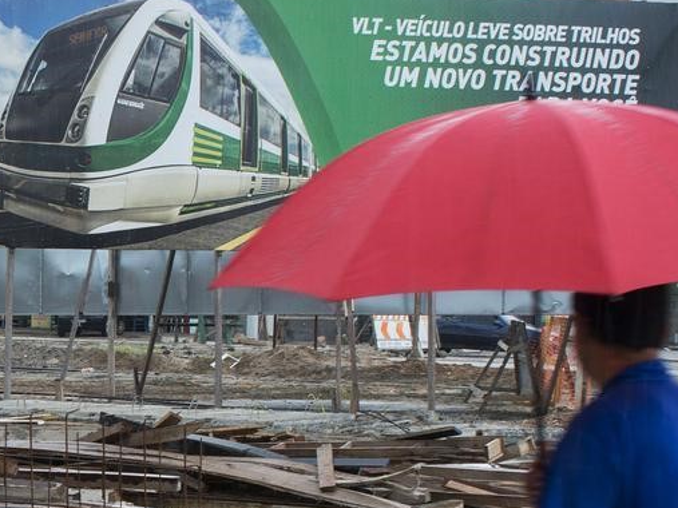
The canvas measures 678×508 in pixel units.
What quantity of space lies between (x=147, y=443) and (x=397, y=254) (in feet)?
25.1

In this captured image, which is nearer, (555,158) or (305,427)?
(555,158)

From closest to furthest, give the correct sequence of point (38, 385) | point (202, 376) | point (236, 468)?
1. point (236, 468)
2. point (38, 385)
3. point (202, 376)

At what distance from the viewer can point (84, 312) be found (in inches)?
799

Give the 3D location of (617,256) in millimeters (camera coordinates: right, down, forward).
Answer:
(550, 4, 2629)

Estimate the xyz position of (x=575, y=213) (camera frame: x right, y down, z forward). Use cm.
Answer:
(49, -8, 274)

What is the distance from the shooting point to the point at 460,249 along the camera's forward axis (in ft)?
9.25

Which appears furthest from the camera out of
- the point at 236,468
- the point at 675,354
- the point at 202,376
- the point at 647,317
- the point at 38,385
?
the point at 675,354

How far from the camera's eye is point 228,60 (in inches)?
681

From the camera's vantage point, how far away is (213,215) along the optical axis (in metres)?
17.2

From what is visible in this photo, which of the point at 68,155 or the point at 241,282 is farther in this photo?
the point at 68,155

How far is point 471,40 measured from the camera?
17172 millimetres

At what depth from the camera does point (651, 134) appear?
9.72ft

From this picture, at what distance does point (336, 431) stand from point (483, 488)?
5.28m

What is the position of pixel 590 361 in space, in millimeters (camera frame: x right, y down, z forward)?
(537, 230, 2840)

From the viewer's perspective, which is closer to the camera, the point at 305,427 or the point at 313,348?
the point at 305,427

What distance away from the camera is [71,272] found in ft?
66.3

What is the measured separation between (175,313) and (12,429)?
5.88 metres

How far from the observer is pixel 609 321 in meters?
2.81

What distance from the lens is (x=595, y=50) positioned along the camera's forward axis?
683 inches

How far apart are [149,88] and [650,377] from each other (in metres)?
14.8

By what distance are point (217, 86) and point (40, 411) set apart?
15.3ft

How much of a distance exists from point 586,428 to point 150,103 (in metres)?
14.8
